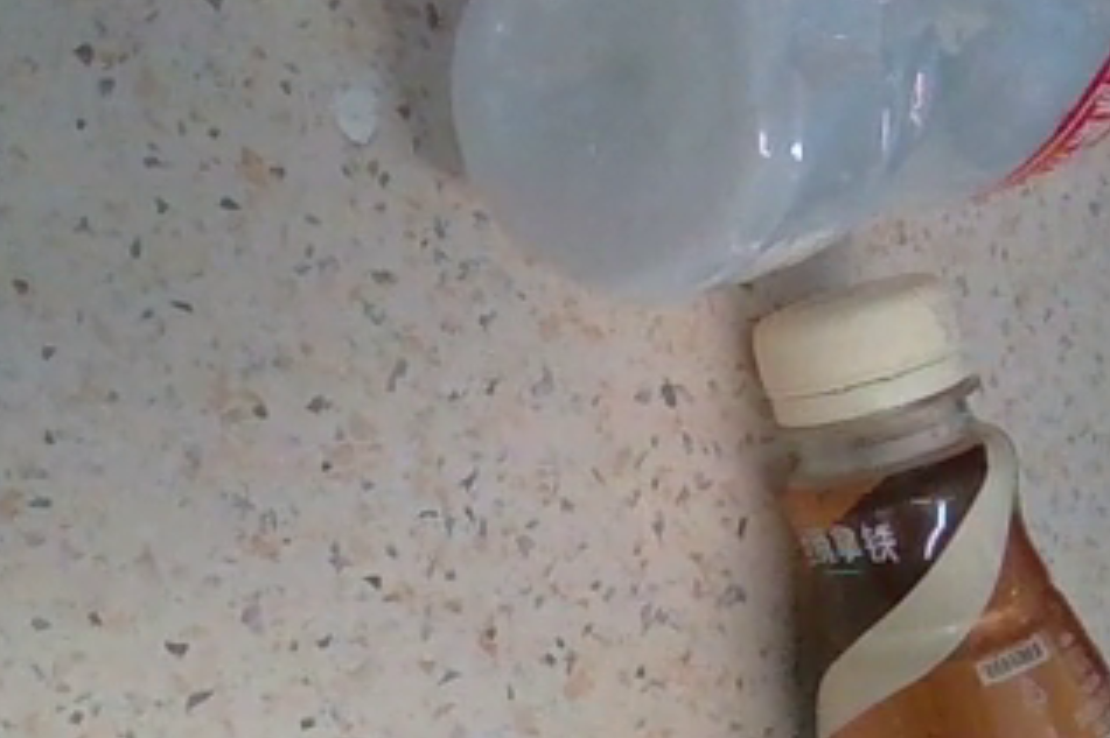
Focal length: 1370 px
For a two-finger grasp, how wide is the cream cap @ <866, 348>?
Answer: 0.020 m.
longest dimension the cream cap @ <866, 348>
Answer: 0.030 m.
